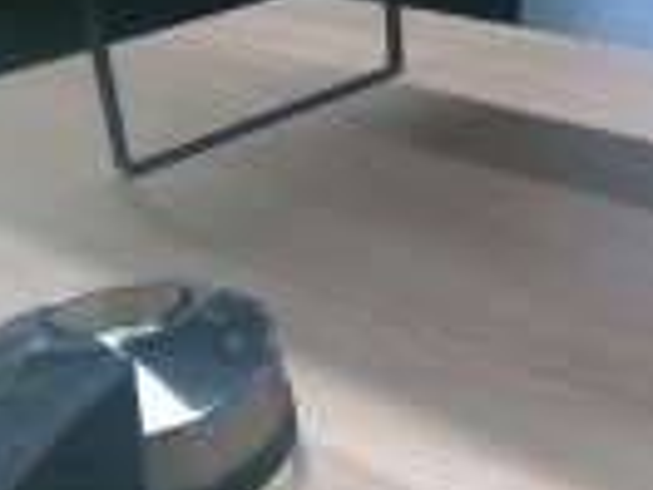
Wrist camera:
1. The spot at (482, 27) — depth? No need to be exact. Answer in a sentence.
Its depth is about 1003 millimeters.
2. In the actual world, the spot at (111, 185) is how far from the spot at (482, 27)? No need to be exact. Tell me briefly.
roughly 425 millimeters
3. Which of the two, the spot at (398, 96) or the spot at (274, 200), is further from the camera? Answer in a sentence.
My answer is the spot at (398, 96).
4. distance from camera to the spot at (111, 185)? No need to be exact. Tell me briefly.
Maybe 726 millimeters.
